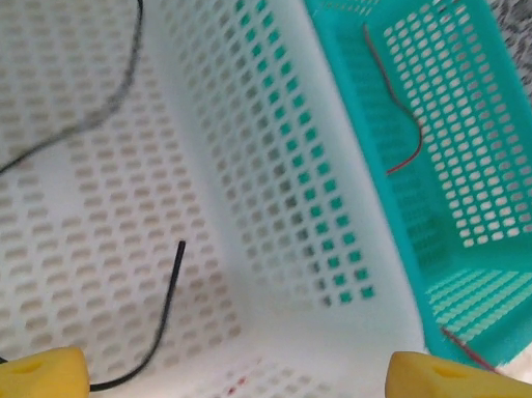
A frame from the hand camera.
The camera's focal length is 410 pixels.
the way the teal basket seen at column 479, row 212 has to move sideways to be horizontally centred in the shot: left.
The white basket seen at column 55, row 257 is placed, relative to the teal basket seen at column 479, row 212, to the left in this shot.
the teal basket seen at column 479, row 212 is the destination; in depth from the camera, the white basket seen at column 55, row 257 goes farther
